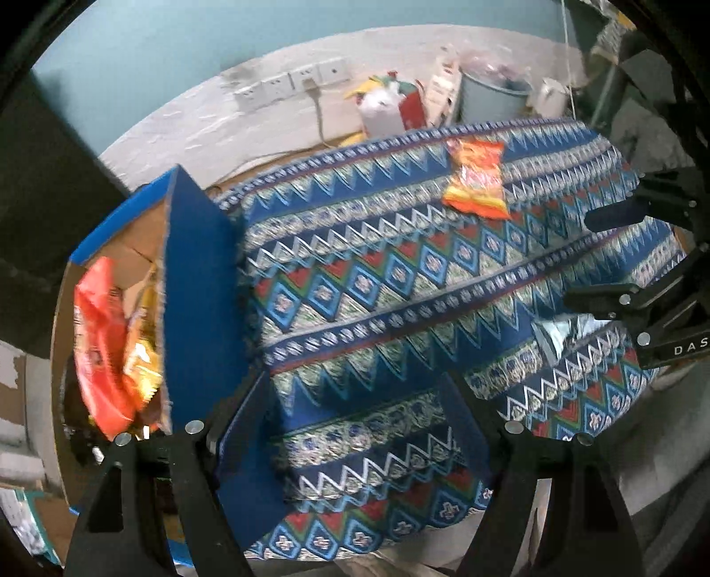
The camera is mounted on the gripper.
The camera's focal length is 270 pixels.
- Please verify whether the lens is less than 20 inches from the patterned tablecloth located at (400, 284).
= Yes
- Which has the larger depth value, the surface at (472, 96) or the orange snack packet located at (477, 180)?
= surface at (472, 96)
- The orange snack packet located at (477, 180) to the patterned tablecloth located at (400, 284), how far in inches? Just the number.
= 5.6
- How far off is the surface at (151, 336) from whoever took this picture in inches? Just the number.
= 5.6
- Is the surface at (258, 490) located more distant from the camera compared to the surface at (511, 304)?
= No
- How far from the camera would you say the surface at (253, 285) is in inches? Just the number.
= 9.7
